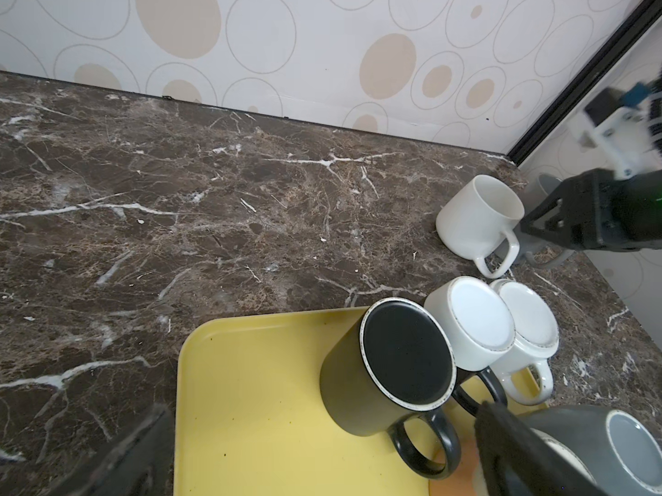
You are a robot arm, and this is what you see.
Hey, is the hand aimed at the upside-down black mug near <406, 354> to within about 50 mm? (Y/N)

N.

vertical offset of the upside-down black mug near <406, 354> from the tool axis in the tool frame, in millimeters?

Down by 77 mm.

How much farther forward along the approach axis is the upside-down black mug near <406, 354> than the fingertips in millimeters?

107 mm.

